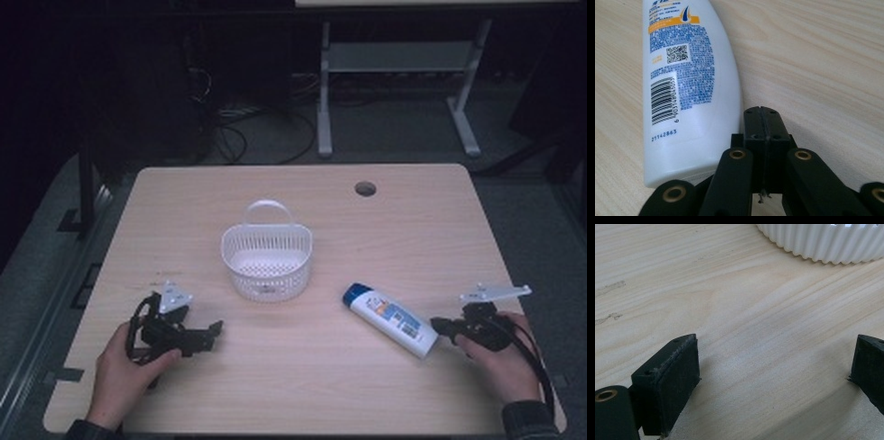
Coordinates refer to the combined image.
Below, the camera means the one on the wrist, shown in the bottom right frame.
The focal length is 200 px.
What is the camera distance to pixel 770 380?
107 millimetres

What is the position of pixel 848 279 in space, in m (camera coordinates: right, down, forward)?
(0.078, -0.038, 0.134)

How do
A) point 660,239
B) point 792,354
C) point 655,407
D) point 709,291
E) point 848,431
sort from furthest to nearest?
point 660,239 > point 709,291 > point 792,354 > point 848,431 > point 655,407

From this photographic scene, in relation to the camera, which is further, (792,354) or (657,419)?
(792,354)

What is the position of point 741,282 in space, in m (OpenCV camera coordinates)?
(0.002, -0.036, 0.140)

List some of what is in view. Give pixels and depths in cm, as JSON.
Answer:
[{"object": "white basket", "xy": [842, 245], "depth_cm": 11.8}]

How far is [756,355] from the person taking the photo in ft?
0.376

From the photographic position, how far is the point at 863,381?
8.1cm

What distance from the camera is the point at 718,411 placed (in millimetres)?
103

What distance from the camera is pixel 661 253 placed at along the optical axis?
0.160 m

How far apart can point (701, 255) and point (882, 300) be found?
0.136m

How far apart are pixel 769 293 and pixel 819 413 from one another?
0.080 metres

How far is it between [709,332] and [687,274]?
52mm

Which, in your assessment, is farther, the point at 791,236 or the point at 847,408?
the point at 791,236

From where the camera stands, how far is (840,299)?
0.127 meters

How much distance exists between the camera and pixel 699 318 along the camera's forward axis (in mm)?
130

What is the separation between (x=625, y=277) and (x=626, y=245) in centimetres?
3.5

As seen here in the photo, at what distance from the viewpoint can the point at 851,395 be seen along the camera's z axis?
0.099 m
